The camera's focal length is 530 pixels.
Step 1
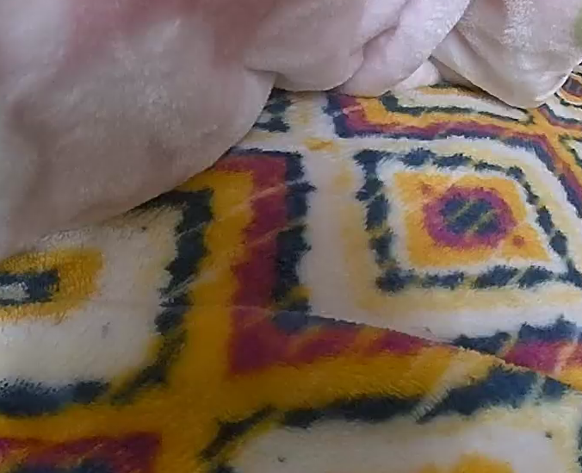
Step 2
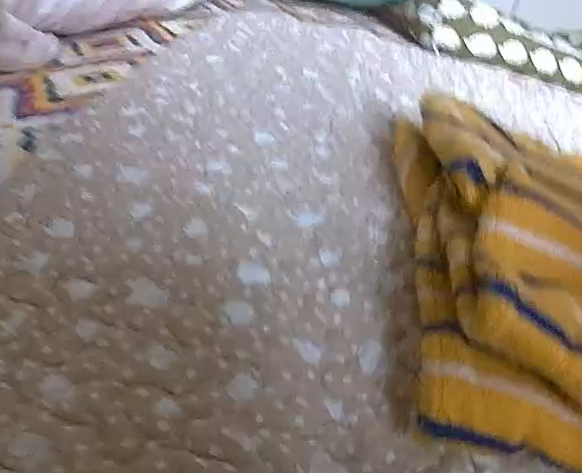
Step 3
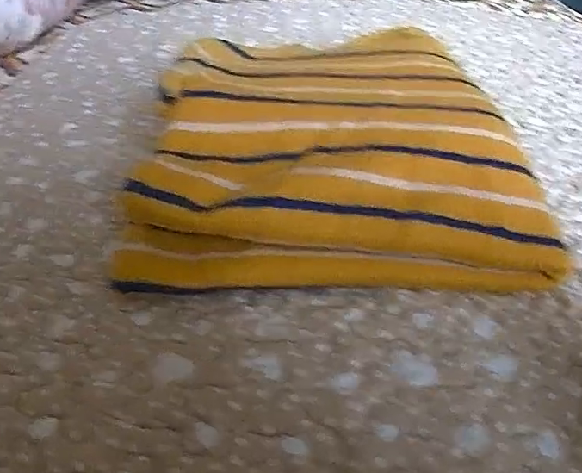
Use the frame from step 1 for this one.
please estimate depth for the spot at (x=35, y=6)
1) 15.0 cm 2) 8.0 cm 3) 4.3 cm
2)

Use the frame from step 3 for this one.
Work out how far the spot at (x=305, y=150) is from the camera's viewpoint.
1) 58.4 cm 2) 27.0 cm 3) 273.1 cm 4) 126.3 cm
2)

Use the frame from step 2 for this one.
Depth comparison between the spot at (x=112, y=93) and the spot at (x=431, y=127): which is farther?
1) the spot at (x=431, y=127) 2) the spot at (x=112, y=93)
2)

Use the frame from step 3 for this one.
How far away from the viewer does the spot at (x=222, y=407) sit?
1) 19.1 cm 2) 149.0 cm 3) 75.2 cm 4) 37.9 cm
1)

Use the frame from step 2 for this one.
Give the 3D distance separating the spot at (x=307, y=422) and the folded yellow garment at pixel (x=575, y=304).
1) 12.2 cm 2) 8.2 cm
1)

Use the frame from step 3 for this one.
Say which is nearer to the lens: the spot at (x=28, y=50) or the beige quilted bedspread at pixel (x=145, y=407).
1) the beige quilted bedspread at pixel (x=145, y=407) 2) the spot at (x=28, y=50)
1)

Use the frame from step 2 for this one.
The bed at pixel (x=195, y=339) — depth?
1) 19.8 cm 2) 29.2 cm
1)

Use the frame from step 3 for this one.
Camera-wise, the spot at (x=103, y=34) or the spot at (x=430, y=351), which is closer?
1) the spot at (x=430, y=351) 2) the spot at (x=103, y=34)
1)

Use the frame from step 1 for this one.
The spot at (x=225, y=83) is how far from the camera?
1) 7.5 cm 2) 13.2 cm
2)

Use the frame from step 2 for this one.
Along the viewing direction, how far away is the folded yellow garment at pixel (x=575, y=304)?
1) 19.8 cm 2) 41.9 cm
1)

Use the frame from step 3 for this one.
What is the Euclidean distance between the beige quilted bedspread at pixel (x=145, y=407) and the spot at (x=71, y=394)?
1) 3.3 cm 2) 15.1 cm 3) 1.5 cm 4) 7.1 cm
1)

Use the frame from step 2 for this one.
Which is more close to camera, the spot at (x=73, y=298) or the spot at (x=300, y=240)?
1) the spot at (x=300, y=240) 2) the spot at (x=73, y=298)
2)

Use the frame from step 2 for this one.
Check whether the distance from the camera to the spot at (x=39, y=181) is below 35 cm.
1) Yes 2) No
1)

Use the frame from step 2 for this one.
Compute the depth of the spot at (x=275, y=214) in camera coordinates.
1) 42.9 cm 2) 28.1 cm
2)

